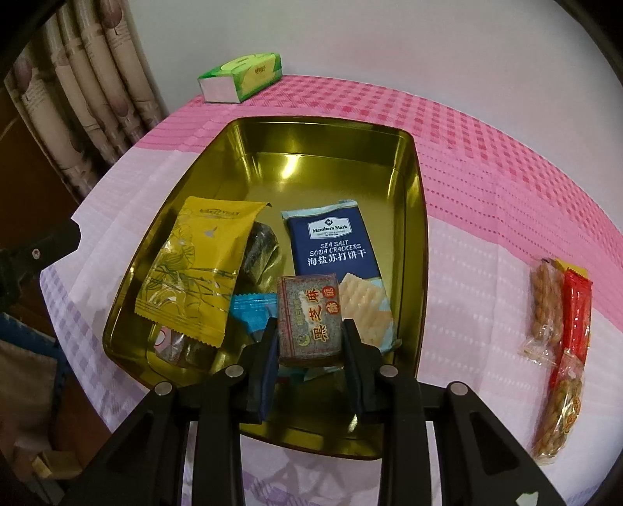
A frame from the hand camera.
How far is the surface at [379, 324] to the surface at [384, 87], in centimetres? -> 42.8 centimetres
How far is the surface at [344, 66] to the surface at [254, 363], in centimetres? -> 49.1 centimetres
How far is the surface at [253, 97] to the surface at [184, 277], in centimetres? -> 36.7 centimetres
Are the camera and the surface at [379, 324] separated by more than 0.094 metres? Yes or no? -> yes
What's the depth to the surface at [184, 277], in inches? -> 4.9 inches
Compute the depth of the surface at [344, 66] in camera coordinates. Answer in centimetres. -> 33.4 centimetres
